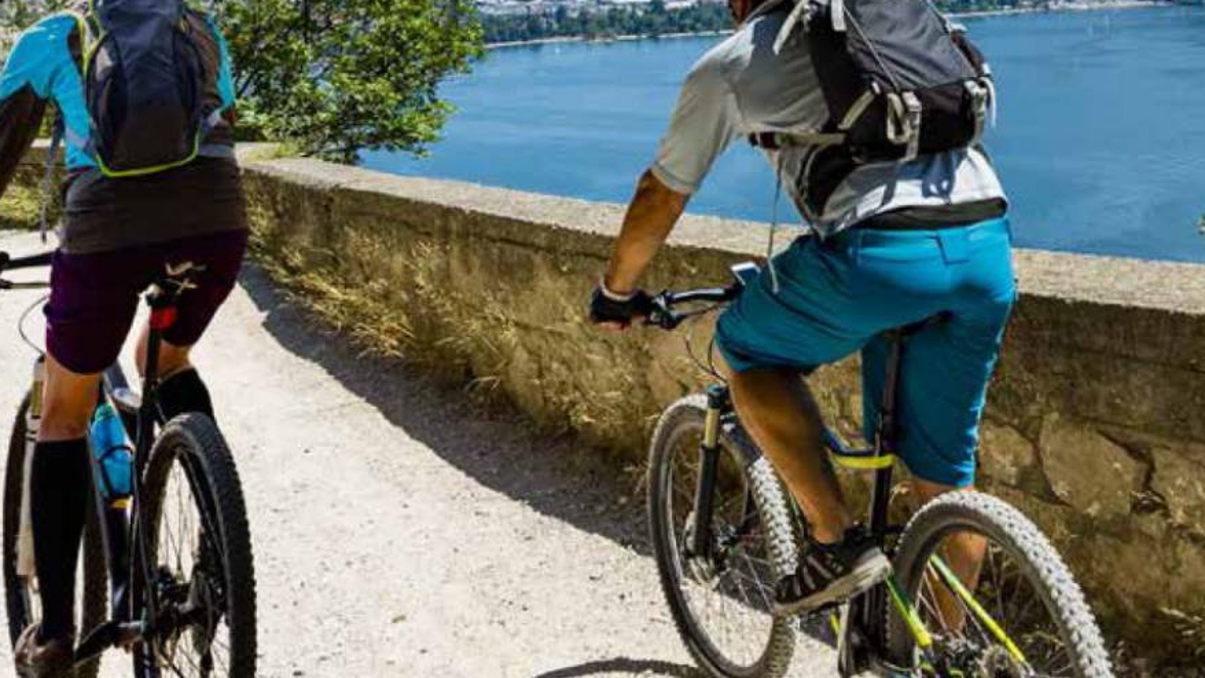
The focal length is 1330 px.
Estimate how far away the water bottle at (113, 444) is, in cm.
287.3
